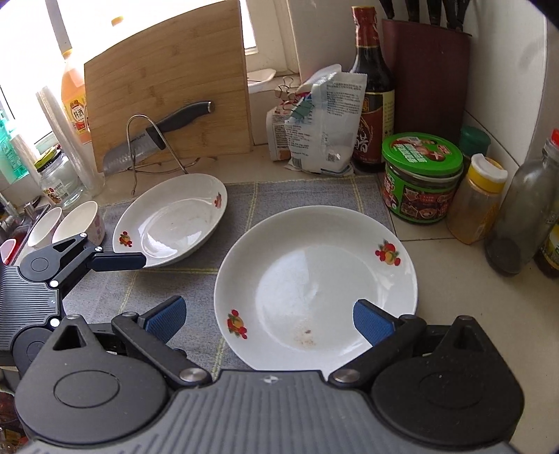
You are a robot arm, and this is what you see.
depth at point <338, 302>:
22.9cm.
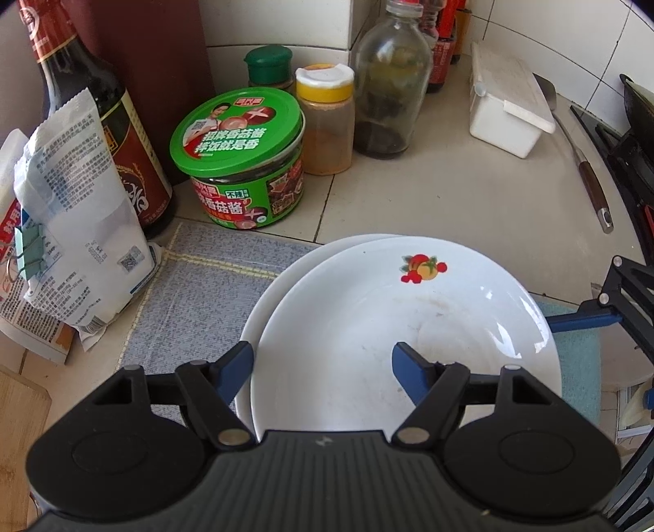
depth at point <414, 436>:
6.1cm.
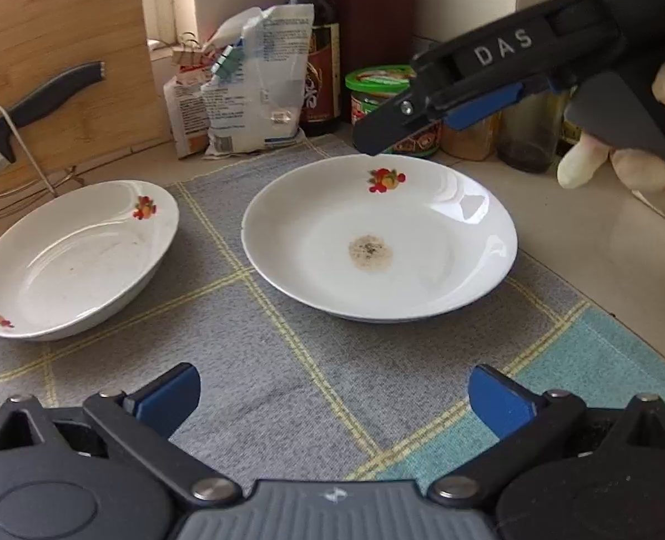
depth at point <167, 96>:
39.8cm.
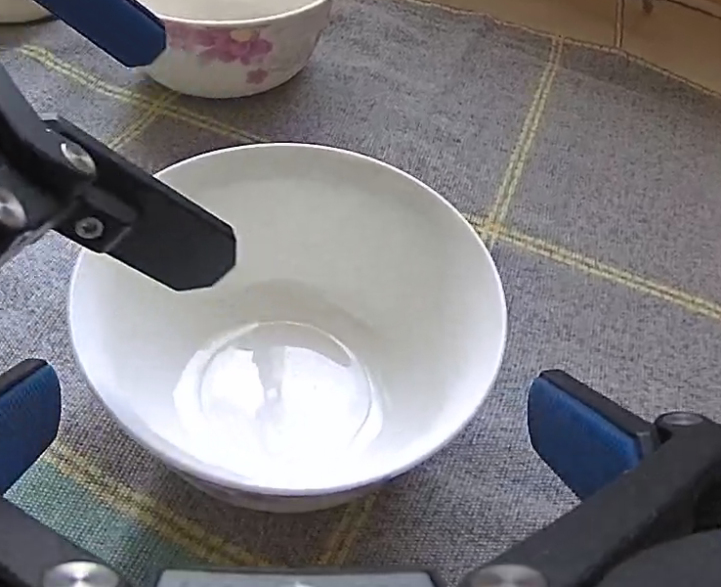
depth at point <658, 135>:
34.1cm.
